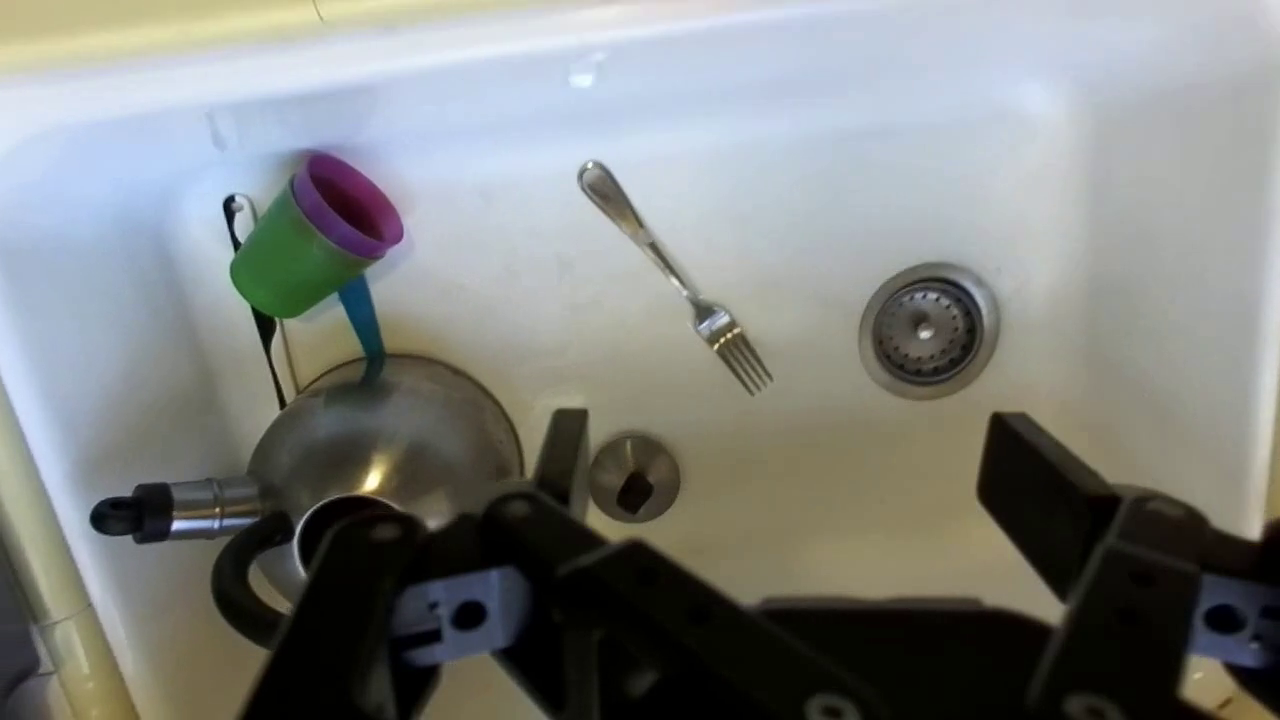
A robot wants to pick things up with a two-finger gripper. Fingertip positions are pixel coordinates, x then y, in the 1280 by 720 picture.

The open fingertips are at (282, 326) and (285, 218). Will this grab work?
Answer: No

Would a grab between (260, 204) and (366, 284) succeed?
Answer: Yes

